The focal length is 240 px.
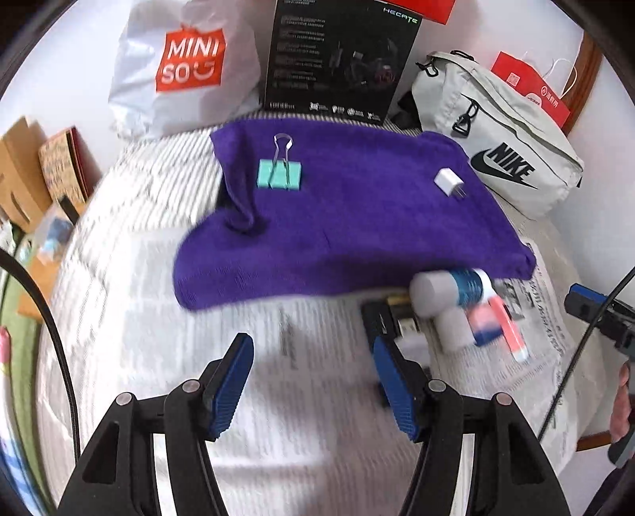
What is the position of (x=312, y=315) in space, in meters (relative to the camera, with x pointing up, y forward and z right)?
(-0.030, 0.178, -0.001)

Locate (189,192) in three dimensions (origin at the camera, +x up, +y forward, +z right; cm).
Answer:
(8.8, 22.3, -13.1)

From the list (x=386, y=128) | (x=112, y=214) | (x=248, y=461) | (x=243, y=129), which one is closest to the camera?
(x=248, y=461)

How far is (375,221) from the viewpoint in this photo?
0.754 ft

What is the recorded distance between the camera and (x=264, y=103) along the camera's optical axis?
0.32 metres

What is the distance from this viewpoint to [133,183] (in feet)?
0.73

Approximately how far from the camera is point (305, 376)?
0.508 feet

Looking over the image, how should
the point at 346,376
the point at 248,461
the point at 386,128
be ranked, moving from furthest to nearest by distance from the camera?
1. the point at 386,128
2. the point at 346,376
3. the point at 248,461

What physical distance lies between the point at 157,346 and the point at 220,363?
0.10 meters

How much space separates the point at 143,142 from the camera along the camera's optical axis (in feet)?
0.86

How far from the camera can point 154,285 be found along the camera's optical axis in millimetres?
165

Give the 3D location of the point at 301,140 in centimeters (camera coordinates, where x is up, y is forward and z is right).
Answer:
(16.6, 26.8, -1.5)

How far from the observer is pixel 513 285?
23.1 centimetres

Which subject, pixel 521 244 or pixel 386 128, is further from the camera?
pixel 386 128

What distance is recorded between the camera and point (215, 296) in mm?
161

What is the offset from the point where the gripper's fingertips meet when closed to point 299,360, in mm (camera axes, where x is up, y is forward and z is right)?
(-24, 30, -9)

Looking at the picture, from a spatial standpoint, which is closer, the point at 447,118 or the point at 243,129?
the point at 243,129

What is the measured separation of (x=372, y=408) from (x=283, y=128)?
0.991 ft

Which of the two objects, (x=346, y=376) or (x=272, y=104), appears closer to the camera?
(x=346, y=376)

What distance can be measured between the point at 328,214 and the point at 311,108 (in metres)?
0.25

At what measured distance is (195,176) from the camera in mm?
237

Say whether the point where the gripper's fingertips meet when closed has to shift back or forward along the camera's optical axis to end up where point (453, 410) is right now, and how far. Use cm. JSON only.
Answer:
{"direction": "back", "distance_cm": 7.2}

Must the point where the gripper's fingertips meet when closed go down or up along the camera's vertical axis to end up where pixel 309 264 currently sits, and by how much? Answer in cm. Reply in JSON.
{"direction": "up", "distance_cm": 4.2}

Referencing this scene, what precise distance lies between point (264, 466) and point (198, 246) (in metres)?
0.15

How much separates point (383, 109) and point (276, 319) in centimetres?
38.8

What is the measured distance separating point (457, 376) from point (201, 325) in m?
0.21

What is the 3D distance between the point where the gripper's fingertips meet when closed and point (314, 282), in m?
0.05
